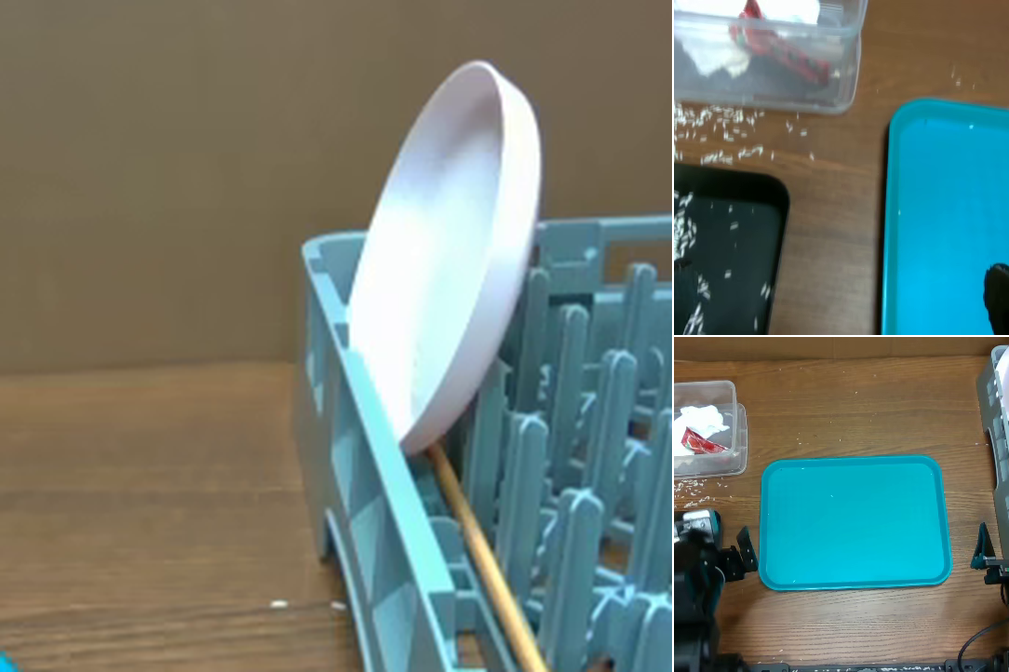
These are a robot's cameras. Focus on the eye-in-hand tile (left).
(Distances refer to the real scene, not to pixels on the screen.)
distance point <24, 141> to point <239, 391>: 20.1 centimeters
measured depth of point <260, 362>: 63.3 centimeters
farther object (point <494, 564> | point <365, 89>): point <365, 89>
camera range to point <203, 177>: 58.6 centimeters
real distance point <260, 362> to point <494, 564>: 28.2 centimeters
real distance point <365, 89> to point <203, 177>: 10.8 centimeters
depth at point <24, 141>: 56.0 centimeters
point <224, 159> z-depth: 58.4 centimeters
